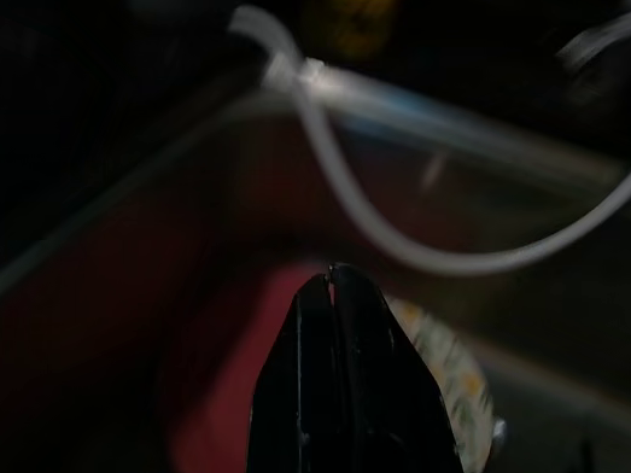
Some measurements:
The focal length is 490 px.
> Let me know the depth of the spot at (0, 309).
~23.3 cm.
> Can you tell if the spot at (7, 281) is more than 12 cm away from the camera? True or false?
True.
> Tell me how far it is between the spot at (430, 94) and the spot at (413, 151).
~4.8 cm.
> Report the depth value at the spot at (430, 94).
~38.7 cm.
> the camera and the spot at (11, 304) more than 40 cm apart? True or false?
False.
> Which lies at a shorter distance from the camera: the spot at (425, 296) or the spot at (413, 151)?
The spot at (413, 151).
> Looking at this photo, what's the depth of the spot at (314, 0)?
~41.6 cm.
